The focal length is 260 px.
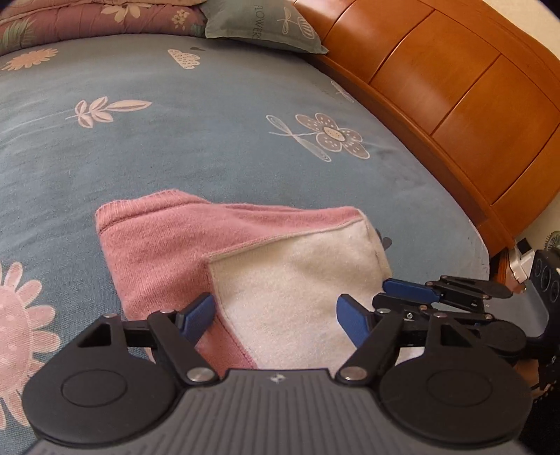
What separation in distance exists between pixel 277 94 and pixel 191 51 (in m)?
0.257

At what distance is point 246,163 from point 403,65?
0.655 m

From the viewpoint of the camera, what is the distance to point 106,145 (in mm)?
236

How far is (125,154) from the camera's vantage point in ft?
0.787

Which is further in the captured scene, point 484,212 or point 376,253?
point 484,212

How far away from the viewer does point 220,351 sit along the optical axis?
13.1 centimetres

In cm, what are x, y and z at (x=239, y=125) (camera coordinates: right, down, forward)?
(-5.4, -16.1, 35.4)

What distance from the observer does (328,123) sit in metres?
0.499

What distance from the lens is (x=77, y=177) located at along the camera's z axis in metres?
0.200

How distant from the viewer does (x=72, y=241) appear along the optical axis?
168mm

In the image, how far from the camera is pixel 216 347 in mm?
131

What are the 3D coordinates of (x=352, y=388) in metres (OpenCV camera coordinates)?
(0.018, 0.036, 0.053)

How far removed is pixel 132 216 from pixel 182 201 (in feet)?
0.145

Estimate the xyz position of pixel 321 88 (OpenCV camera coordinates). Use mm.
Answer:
(125, -416, 643)

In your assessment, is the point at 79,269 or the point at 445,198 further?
the point at 445,198

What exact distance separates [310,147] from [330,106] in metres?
0.254

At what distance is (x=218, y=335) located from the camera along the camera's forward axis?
5.42 inches

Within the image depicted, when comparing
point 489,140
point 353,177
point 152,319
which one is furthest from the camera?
point 489,140

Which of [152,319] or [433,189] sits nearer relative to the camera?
[152,319]

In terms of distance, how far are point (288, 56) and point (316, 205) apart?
73.0cm

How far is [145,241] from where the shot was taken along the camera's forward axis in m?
0.156

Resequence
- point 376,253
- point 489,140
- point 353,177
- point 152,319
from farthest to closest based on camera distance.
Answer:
point 489,140 → point 353,177 → point 376,253 → point 152,319

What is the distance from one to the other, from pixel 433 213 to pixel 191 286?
19.17 inches
